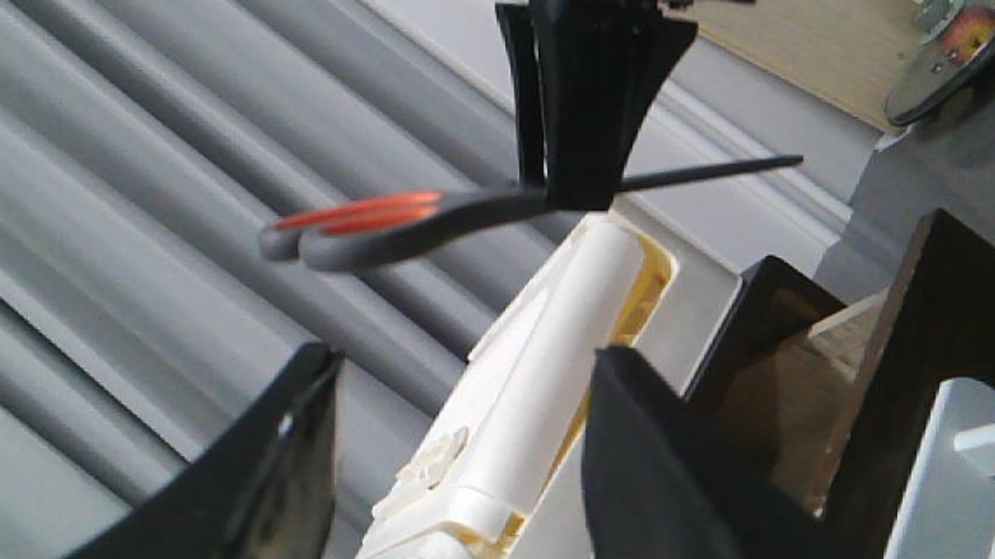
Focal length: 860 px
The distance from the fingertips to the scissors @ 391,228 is 13.6 centimeters.
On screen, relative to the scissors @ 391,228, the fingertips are lower.
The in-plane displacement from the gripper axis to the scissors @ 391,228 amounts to 1.9 centimeters left and 3.5 centimeters down.
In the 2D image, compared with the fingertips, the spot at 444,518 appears lower.
